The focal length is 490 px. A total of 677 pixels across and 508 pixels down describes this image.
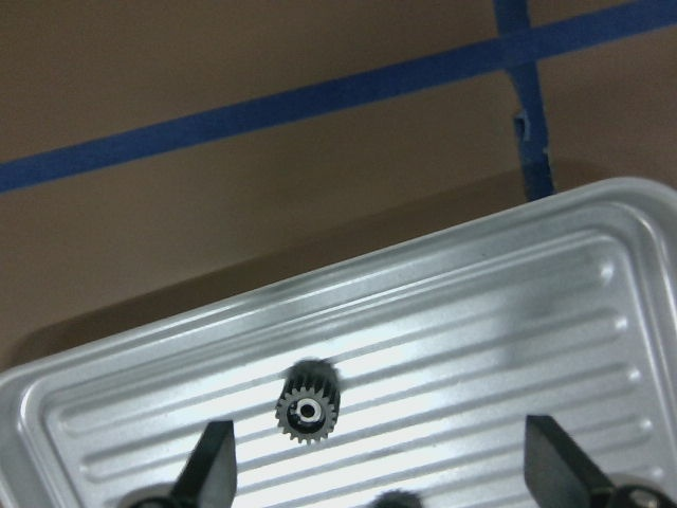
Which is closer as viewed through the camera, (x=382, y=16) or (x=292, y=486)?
(x=382, y=16)

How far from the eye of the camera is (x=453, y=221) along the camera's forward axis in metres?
0.17

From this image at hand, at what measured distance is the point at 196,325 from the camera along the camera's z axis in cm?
17.6

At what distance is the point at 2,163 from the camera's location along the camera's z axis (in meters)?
0.18

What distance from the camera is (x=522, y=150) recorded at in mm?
161

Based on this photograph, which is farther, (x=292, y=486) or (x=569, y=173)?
(x=292, y=486)

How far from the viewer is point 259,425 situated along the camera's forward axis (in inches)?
7.18

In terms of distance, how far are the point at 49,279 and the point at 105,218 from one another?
0.03 m

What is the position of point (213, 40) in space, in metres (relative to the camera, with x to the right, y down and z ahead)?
(-0.042, -0.072, 0.164)

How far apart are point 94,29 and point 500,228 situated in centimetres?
15.3

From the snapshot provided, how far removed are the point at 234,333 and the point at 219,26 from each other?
0.345 feet

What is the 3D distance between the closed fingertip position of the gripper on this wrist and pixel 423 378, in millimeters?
27

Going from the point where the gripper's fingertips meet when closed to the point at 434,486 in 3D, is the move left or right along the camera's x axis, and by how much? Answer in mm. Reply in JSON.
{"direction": "right", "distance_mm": 23}

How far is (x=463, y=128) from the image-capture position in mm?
161

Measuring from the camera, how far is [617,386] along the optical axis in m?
0.17

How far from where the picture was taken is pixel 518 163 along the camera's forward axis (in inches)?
6.36

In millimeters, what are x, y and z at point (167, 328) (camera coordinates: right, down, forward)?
(-61, 26, 174)

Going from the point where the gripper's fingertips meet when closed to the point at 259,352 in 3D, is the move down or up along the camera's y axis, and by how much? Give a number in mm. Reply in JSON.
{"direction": "up", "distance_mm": 22}

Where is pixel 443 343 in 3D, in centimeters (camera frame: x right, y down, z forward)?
(3.6, 3.1, 17.2)

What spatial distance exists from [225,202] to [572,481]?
0.433ft

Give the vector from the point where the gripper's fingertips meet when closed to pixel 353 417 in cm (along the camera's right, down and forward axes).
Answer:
(-0.7, 0.1, 1.9)

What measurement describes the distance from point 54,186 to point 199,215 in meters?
0.06

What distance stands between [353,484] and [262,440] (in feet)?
0.12

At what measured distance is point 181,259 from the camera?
0.582ft

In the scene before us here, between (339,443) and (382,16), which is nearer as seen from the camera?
(382,16)
